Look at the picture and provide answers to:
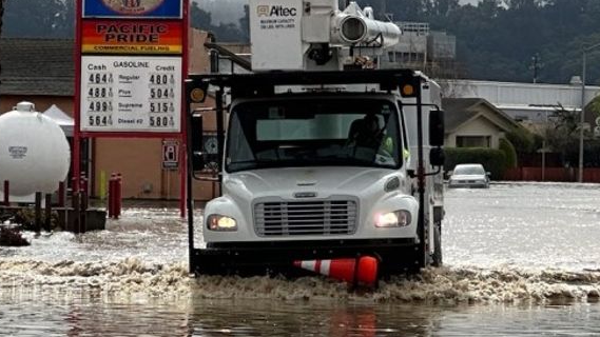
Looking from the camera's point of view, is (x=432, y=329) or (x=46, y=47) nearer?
(x=432, y=329)

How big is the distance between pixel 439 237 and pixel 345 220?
3.43 m

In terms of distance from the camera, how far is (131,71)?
39405 mm

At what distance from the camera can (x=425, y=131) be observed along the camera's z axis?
21292 millimetres

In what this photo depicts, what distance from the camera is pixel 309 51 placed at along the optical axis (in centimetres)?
2143

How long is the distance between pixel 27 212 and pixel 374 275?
62.3ft

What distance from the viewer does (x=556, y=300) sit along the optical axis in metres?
21.4

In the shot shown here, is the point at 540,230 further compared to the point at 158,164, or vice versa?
the point at 158,164

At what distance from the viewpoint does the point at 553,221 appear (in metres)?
46.5

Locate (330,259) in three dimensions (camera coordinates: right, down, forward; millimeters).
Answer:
(328, 975, 20178)

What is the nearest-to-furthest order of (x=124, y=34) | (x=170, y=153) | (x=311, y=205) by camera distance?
(x=311, y=205), (x=124, y=34), (x=170, y=153)

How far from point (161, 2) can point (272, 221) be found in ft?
65.2

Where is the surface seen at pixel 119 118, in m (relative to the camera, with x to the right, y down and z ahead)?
(-3.78, -1.05, 39.61)

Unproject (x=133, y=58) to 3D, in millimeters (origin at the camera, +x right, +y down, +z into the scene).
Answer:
(-3485, -2307, 39425)

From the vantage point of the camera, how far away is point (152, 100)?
39.5m

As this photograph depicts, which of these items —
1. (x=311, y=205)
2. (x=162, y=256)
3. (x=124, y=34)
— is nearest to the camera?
(x=311, y=205)

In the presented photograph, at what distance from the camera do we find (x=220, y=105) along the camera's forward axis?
2127 centimetres

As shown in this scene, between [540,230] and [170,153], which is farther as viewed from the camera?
[170,153]

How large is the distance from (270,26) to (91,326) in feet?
17.1

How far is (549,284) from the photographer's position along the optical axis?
2287 cm

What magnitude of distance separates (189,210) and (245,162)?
0.83 meters

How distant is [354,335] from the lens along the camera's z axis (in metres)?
16.9

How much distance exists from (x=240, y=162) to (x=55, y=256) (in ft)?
29.0
